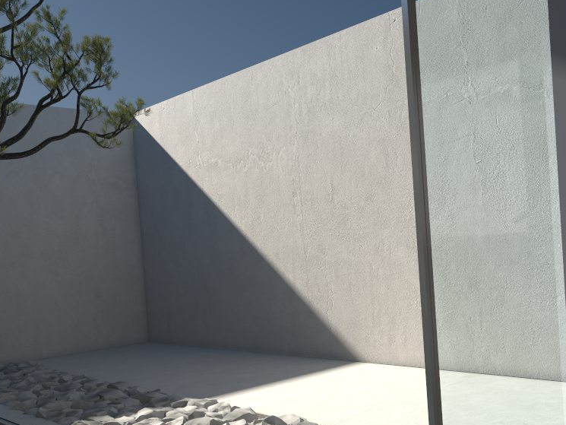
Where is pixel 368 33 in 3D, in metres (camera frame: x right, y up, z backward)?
(0.68, 1.42, -5.51)

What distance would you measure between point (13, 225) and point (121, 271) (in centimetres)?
136

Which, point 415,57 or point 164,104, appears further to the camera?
point 164,104

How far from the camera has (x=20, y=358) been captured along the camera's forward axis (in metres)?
6.93

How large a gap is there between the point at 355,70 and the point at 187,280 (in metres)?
3.09

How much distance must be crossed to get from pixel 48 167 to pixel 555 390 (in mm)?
6144

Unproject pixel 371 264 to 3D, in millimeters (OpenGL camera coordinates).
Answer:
(719, -423, -5499)

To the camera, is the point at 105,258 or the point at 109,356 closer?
the point at 109,356

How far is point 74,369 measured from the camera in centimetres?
622

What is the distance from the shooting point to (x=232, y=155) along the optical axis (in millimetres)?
6789

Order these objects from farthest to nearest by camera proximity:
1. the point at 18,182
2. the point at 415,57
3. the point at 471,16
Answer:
the point at 18,182, the point at 471,16, the point at 415,57

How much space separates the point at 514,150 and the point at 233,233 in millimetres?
4533

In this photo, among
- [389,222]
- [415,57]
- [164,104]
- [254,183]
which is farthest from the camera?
[164,104]

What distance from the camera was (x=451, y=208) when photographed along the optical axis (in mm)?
2176

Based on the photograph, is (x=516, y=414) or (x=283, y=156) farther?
(x=283, y=156)

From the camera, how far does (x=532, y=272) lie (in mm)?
2510

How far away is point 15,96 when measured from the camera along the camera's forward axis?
10.7ft

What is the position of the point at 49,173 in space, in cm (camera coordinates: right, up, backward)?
(-257, 43, -738)

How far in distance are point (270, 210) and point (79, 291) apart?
2.59 meters

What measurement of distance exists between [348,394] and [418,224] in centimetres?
257

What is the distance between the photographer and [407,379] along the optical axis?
4743 mm

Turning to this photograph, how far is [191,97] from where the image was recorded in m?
7.27

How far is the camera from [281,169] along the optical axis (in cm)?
626
